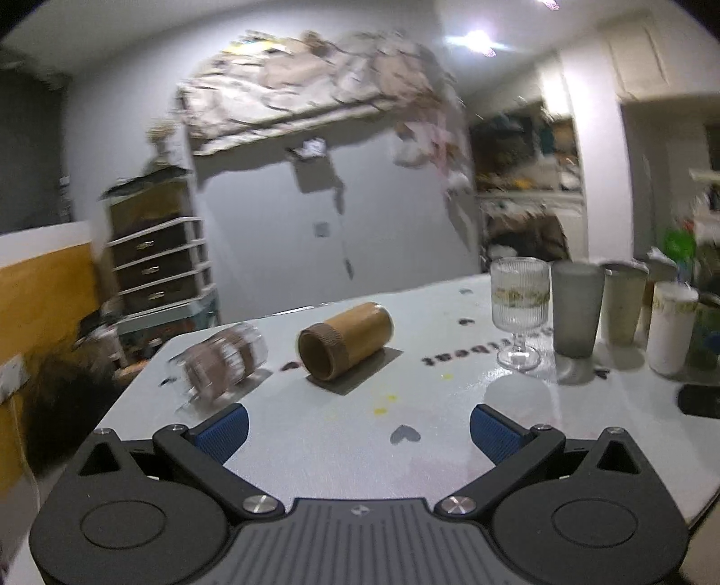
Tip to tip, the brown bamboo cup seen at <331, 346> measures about 13.3 centimetres.
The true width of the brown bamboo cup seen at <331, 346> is 6.7 centimetres.
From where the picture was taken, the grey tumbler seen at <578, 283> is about 33.0 centimetres away.
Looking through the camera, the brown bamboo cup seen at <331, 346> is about 39.3 centimetres away.
